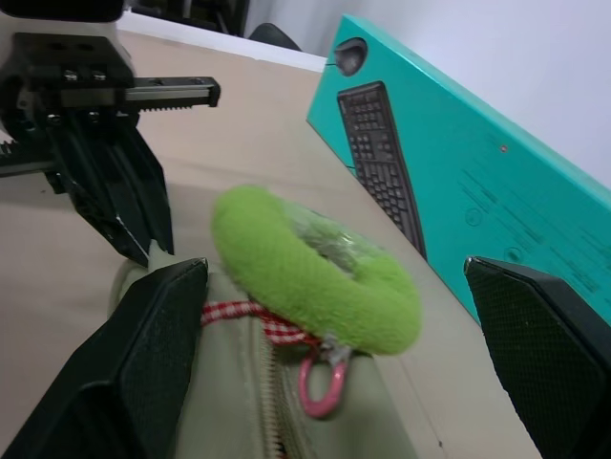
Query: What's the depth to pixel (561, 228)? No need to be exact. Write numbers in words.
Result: Twenty-nine centimetres
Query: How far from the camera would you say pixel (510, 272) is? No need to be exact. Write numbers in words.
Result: Eight centimetres
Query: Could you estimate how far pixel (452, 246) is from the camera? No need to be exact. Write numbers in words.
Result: Thirty-seven centimetres
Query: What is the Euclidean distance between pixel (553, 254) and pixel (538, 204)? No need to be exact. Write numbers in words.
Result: Four centimetres
